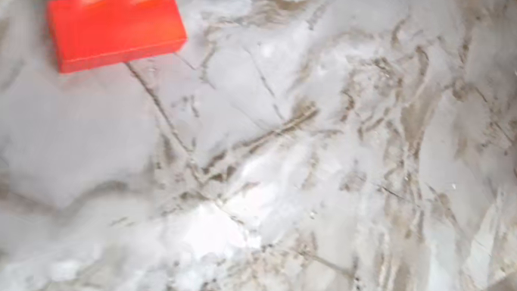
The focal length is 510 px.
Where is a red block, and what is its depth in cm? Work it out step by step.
Pixel: (108, 28)
Endpoints: (53, 37), (179, 13)
Apparent span = √((179 − 53)² + (37 − 13)²) = 128 px
True span ≈ 6.0 cm
Depth = focal length × true span / apparent span = 510 × 6.0 / 128 = 23.9 cm
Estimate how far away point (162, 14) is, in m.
0.25
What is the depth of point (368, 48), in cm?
31.4
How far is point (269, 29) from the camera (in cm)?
28.9
